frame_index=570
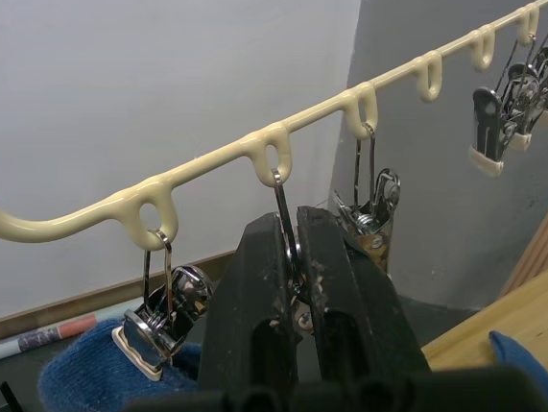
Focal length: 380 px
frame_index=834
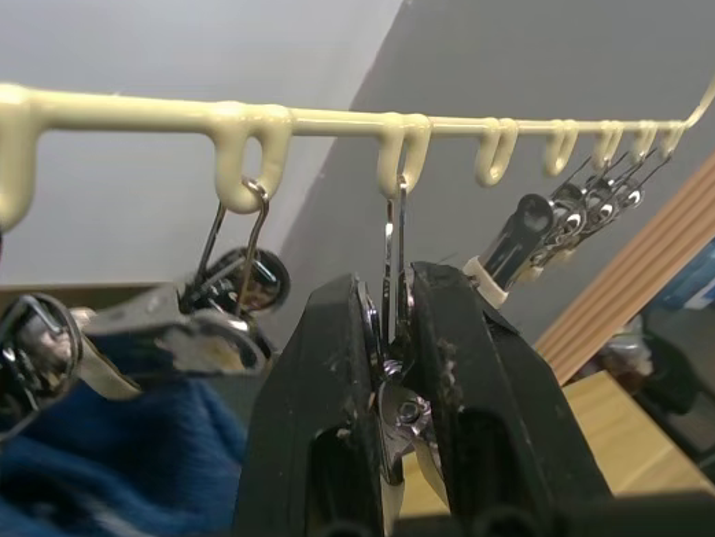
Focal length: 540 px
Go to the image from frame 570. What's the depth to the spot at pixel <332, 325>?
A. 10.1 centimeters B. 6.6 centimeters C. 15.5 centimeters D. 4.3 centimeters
B
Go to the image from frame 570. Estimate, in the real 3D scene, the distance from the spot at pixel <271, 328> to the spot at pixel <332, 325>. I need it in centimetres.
1.1 centimeters.
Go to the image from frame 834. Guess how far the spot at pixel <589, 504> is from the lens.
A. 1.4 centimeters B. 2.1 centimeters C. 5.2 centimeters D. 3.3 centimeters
C
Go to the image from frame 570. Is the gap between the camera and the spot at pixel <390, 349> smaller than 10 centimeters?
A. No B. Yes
B
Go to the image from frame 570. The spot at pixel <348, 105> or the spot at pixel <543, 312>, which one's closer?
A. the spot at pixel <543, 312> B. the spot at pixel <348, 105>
B
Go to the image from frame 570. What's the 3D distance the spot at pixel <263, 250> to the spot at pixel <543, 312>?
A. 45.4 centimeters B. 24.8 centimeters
A
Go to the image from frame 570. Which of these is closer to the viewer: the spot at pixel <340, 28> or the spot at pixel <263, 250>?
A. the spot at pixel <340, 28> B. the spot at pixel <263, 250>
B
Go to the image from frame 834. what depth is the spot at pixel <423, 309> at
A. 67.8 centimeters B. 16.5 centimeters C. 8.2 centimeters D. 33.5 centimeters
C
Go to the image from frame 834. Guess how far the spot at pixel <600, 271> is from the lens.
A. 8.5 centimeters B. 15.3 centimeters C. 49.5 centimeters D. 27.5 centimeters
C
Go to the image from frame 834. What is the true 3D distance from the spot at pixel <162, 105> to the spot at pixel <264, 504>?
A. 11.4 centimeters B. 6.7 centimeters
B
